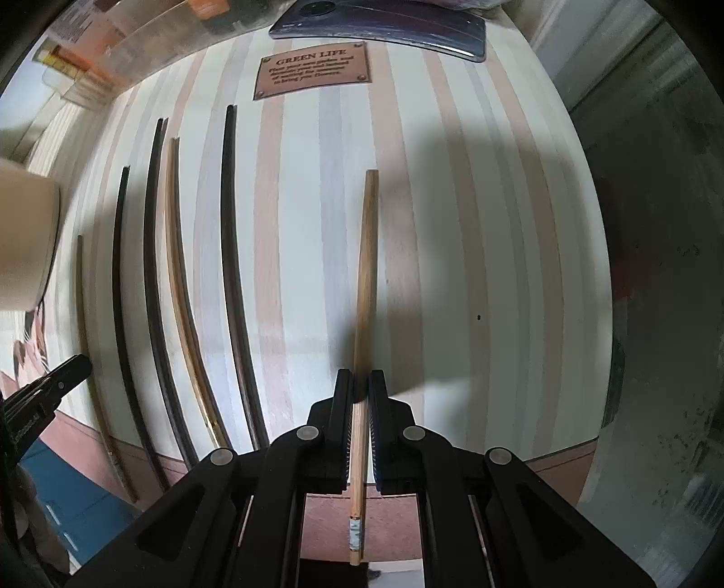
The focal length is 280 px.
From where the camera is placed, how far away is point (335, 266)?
0.135m

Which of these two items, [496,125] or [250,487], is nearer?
[250,487]

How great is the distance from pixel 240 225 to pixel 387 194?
0.255 ft

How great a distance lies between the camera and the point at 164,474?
0.140 meters

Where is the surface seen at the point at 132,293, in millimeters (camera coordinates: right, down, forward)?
(-151, -9, 138)

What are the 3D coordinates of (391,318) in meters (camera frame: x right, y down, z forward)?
(0.013, 0.005, 0.131)

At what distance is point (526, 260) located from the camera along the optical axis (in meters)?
0.128

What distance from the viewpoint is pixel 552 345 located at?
0.129m

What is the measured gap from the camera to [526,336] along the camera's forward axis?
5.08 inches

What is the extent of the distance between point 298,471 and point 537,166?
0.186 metres

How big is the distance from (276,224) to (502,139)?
0.456 ft

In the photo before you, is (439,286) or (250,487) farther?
(439,286)

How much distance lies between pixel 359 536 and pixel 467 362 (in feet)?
0.402

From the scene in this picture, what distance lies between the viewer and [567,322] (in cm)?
12.9

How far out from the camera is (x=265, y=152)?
134mm

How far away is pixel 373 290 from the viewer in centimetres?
12.7
